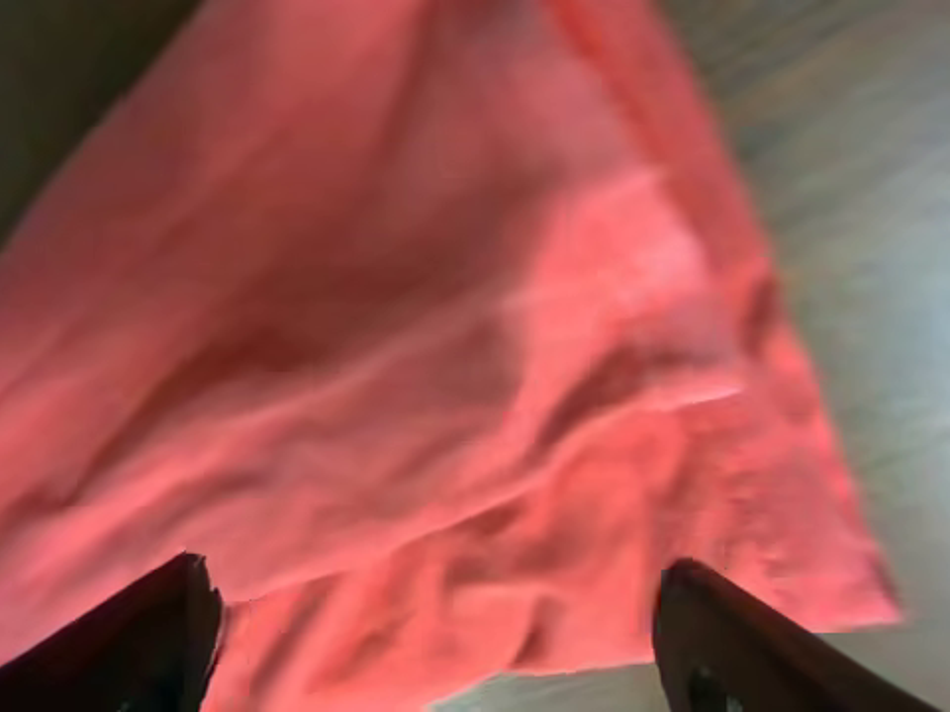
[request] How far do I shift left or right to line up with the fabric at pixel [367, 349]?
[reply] Left 1.8 cm
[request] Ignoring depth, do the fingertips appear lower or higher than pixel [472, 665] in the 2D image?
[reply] Higher
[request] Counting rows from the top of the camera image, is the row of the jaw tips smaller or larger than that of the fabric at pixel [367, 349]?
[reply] Larger
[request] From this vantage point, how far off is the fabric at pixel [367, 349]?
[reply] 16.7 cm
